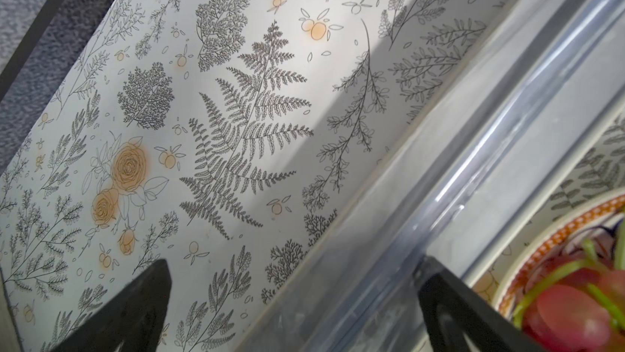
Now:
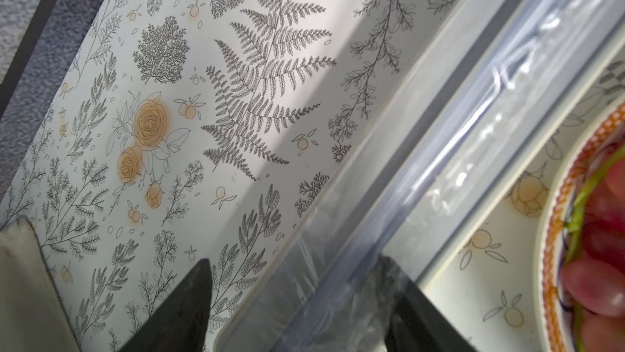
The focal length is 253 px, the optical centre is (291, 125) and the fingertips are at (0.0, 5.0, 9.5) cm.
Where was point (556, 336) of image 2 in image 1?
out of view
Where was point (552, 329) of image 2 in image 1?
out of view
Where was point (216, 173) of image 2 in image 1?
[190, 227]
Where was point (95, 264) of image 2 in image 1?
[61, 307]
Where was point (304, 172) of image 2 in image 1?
[276, 237]
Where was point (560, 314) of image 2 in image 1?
out of view
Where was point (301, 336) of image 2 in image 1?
out of view
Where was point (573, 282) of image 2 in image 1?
out of view
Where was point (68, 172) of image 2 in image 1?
[40, 206]
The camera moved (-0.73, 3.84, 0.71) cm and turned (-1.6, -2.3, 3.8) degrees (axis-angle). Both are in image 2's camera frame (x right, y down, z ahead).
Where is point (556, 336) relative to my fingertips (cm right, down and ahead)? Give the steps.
Match in image 1: out of view, so can't triangulate
Estimated depth ≈ 9.8 cm
Right of the camera ≈ 10.3 cm
Down from the camera ≈ 7.7 cm
From the fingertips = (right, down, depth) − fingertips = (10.3, 7.7, 9.8) − (0.0, 5.0, 9.5) = (10.3, 2.7, 0.3) cm
Between the fingers? no
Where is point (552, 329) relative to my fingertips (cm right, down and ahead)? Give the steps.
Match in image 1: out of view, so can't triangulate
Estimated depth ≈ 9.8 cm
Right of the camera ≈ 10.2 cm
Down from the camera ≈ 7.5 cm
From the fingertips = (right, down, depth) − fingertips = (10.2, 7.5, 9.8) − (0.0, 5.0, 9.5) = (10.2, 2.5, 0.3) cm
Between the fingers? no
